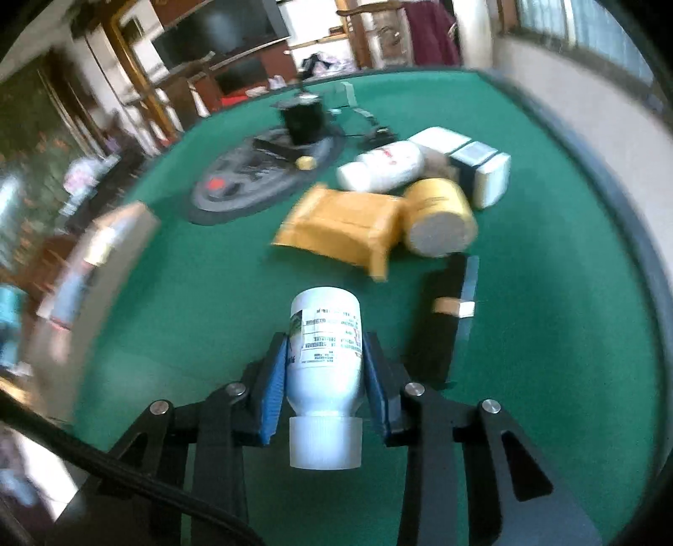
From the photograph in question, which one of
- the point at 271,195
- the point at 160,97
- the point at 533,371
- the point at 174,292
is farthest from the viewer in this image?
the point at 160,97

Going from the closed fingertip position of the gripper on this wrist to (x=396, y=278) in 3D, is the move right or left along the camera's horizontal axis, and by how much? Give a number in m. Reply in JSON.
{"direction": "right", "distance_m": 0.042}

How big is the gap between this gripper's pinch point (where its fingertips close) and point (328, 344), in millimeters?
38

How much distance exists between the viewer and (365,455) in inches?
3.89

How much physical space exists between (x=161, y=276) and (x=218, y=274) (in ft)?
0.263

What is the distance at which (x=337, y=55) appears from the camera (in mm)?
1265

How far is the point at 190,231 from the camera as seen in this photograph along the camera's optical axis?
0.820 ft

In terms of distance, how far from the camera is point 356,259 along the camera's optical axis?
155 millimetres

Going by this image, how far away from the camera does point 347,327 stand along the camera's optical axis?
100 millimetres

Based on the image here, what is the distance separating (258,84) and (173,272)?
2.287 metres

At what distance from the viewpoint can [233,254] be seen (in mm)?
204

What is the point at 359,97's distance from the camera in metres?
0.352

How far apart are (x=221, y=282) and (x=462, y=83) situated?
0.506 m

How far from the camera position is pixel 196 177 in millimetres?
336

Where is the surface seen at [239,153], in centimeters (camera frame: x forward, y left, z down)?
(33.4, 12.3, -18.1)

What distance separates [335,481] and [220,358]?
10.2 centimetres

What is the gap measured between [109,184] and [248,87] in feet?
4.648

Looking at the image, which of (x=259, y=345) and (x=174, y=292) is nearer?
(x=259, y=345)

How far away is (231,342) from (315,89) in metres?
0.536

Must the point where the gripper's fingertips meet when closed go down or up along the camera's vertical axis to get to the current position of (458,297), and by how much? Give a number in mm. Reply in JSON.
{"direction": "up", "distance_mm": 27}

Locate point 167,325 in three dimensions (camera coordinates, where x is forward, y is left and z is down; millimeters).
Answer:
(181, 126, 39)

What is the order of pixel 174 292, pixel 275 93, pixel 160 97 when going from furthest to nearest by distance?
pixel 160 97, pixel 275 93, pixel 174 292

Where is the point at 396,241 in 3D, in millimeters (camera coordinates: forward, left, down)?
(153, -45, -22)

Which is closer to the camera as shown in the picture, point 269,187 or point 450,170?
point 450,170

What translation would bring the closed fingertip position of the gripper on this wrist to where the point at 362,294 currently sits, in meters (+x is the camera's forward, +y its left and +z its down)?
(0.019, -0.022, -0.026)

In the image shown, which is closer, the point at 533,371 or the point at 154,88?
the point at 533,371

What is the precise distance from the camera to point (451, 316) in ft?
0.366
